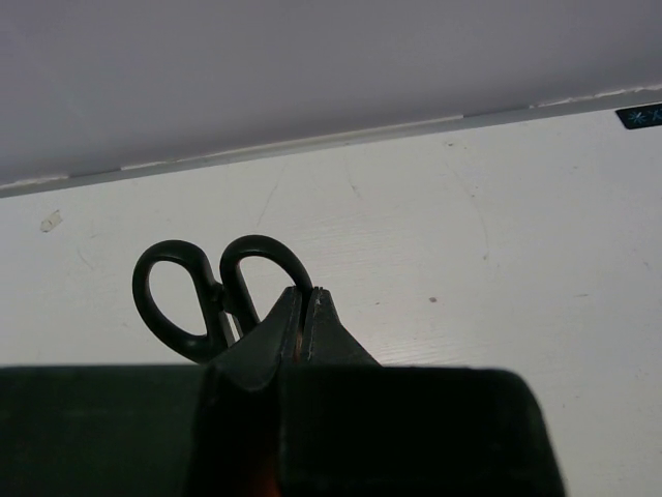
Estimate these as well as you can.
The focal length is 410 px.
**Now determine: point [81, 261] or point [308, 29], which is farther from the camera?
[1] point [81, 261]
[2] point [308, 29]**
1

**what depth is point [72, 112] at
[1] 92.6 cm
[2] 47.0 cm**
2

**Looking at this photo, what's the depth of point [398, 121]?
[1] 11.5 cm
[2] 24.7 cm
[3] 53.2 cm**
3

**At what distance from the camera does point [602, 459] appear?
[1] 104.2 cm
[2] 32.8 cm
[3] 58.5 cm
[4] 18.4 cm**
2

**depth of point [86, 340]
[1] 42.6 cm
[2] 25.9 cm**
1

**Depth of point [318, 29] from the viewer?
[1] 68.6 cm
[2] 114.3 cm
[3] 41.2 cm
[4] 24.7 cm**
3

